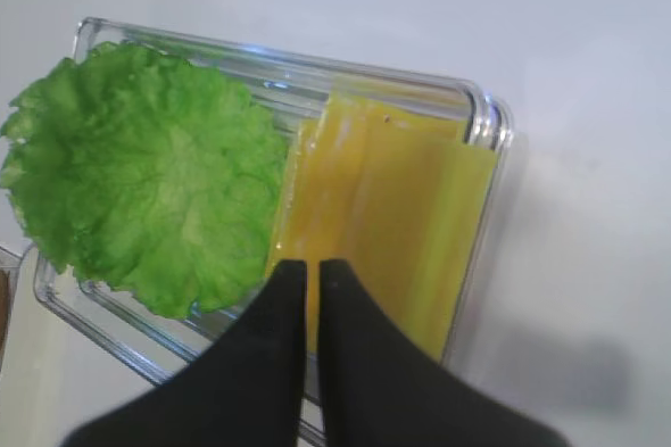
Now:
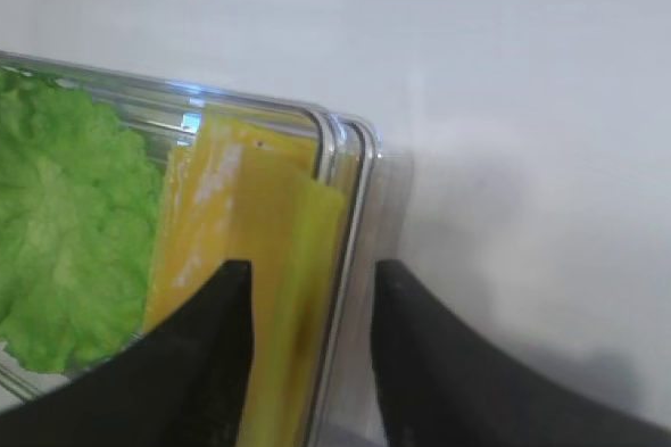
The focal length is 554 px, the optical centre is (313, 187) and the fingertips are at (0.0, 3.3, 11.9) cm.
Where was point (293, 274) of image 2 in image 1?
[435, 241]
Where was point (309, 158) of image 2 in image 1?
[458, 129]
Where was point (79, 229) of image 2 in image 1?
[206, 192]
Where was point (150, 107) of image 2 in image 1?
[276, 85]
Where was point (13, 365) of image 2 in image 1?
[141, 310]
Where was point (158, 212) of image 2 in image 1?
[282, 179]
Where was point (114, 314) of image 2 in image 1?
[235, 269]
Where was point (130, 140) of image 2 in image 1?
[258, 114]
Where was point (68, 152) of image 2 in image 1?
[200, 124]
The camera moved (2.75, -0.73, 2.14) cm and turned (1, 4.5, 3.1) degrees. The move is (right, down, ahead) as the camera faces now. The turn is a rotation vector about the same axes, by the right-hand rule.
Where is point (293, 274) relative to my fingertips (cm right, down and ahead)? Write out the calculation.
Same point in image 1: (435, 241)
Lens distortion: small
Without the rotation = (435, 241) rotated by (-1, -4.5, -3.1) degrees = (393, 245)
Disparity in x = 393 − 293 = 100 px
Pixels from centre = 393 − 313 = 80 px
Depth = (focal length × move right − pixels from centre × move ahead) ÷ disparity = (554 × 2.75 − 80 × 2.14) ÷ 100 = (1523.5 − 171.2) ÷ 100 = 1352.3 ÷ 100 = 13.5 cm
Right of the camera = (x − centre x) × depth ÷ focal length = (293 − 313) × 13.5 ÷ 554 = -0.5 cm
Down from the camera = (y − centre y) × depth ÷ focal length = (274 − 187) × 13.5 ÷ 554 = 2.1 cm
Offset = (right, down, depth) − fingertips = (-0.5, 2.1, 13.5) − (0.0, 3.3, 11.9) = (-0.5, -1.2, 1.6) cm
Between the fingers? no
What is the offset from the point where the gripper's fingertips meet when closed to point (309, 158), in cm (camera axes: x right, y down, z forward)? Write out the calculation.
Same point in image 1: (458, 129)
Lens distortion: small
Without the rotation = (458, 129) rotated by (-1, -4.5, -3.1) degrees = (409, 133)
Disparity in x = 409 − 309 = 100 px
Pixels from centre = 409 − 313 = 96 px
Depth = (focal length × move right − pixels from centre × move ahead) ÷ disparity = (554 × 2.75 − 96 × 2.14) ÷ 100 = (1523.5 − 205.44) ÷ 100 = 1318.06 ÷ 100 = 13.2 cm
Right of the camera = (x − centre x) × depth ÷ focal length = (309 − 313) × 13.2 ÷ 554 = -0.1 cm
Down from the camera = (y − centre y) × depth ÷ focal length = (158 − 187) × 13.2 ÷ 554 = -0.7 cm
Offset = (right, down, depth) − fingertips = (-0.1, -0.7, 13.2) − (0.0, 3.3, 11.9) = (-0.1, -4.0, 1.3) cm
Between the fingers? no
